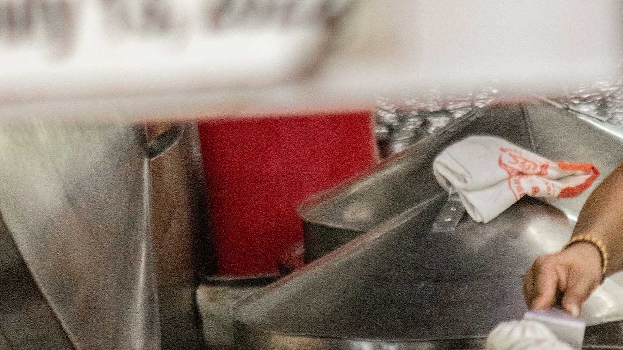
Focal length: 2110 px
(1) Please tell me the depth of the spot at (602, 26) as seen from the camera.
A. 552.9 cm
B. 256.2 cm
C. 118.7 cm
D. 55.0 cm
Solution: C
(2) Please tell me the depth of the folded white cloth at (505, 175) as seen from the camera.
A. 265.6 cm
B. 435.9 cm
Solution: A
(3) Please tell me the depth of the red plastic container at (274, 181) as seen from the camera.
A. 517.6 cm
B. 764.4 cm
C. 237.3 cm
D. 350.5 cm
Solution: D
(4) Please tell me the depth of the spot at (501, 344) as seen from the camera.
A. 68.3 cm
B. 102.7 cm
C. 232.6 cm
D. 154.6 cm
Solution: C
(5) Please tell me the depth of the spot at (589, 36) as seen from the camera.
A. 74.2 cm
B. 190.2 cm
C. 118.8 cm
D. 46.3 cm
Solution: C
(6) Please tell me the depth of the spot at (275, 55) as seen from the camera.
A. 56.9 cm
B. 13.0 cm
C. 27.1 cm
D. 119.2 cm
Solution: D
